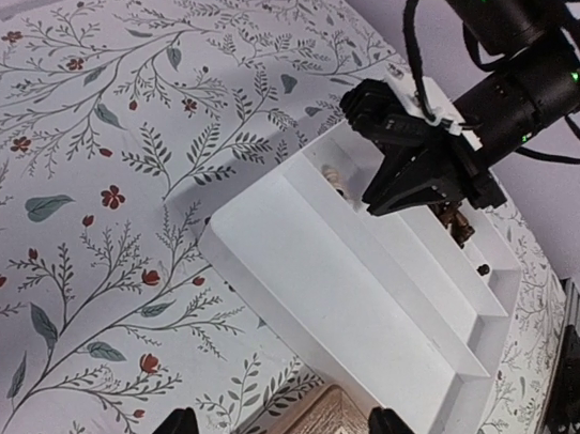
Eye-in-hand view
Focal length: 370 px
<question>Along the approach direction, how far must the gripper still advance to reach the white two-compartment tray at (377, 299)? Use a full sentence.</question>
<answer>Looking down the gripper's axis, the fingertips are behind the white two-compartment tray by 17.8 cm.</answer>
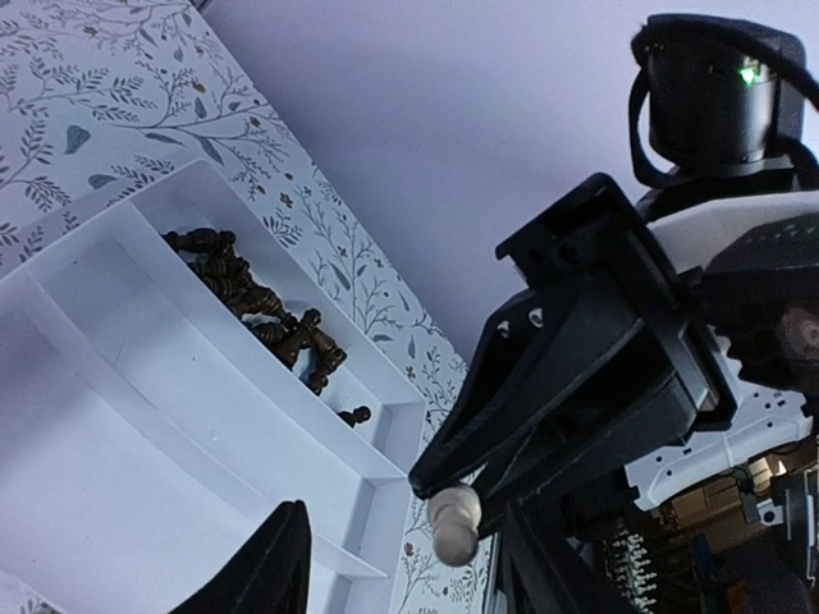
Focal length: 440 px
<question>Along the approach direction, how far must the gripper still advance to reach the white tray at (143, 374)? Use a full sentence.</question>
<answer>Looking down the gripper's axis, the fingertips are behind the white tray by 10.6 cm.</answer>
